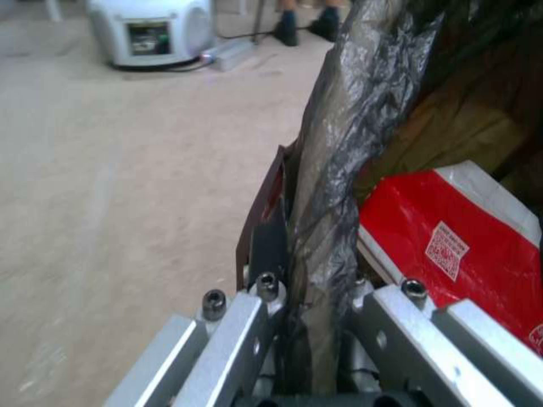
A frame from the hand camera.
[INFO] measured depth of the spot at (58,54): 1.202 metres
[INFO] the spot at (104,82) depth: 1.033 metres
[INFO] the spot at (133,341)/the spot at (213,244) farther from lens: the spot at (213,244)
[INFO] depth offset the spot at (255,77) relative to the spot at (51,104): 0.217 metres
[INFO] the spot at (58,54) to the spot at (213,244) dist: 1.186 metres
[INFO] distance camera to the spot at (228,277): 0.510 metres
